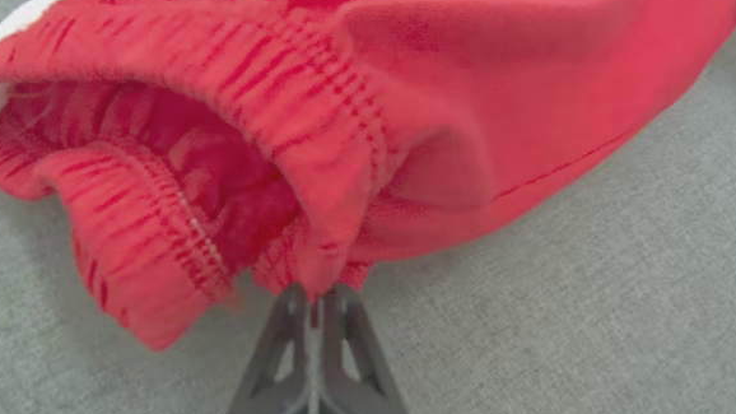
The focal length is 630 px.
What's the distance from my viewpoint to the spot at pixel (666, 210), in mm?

223 millimetres

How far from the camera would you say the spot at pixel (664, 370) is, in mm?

191 millimetres

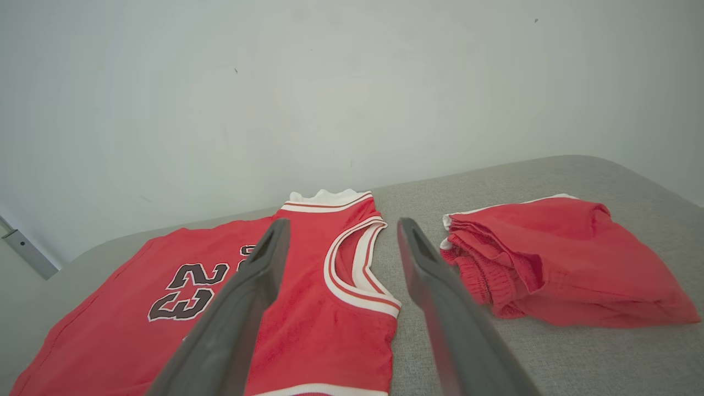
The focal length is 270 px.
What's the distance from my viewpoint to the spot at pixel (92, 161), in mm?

650 millimetres

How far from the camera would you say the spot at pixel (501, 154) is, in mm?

556 millimetres

